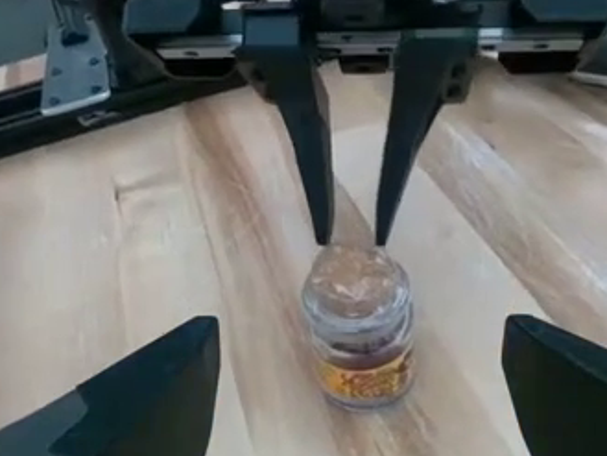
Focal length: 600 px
[INFO] forward gap from the jaw tips along the gripper's axis to the orange label: 96 mm
[INFO] the jar forward separation from the fingertips along the gripper's axis: 88 mm
